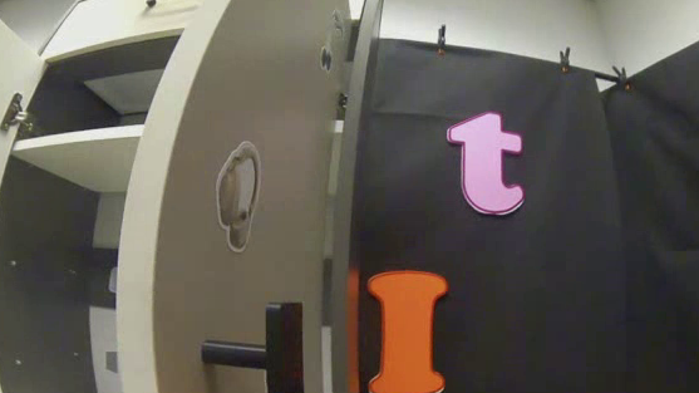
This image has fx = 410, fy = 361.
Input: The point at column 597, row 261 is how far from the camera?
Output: Approximately 31.8 inches
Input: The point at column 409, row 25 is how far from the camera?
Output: Approximately 54.5 inches
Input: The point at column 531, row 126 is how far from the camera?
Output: Approximately 37.0 inches
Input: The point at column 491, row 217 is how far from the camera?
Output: Approximately 33.6 inches
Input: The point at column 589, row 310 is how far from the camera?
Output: Approximately 30.3 inches
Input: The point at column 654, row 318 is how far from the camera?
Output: Approximately 27.0 inches
